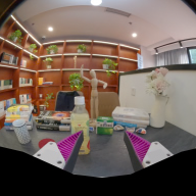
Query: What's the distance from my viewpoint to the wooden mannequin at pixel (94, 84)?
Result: 1.7 feet.
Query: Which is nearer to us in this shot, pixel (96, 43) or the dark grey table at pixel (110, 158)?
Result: The dark grey table at pixel (110, 158) is closer.
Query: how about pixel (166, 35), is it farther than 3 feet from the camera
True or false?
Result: true
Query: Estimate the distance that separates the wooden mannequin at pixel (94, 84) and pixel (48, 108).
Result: 8.1 feet
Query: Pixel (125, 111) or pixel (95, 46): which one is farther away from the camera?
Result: The farther one is pixel (95, 46).
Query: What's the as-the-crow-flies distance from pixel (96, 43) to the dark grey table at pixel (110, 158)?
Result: ~9.0 feet
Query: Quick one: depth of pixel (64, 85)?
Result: The depth is 7.7 feet.
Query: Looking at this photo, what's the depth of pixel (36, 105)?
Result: Close to 7.4 feet.
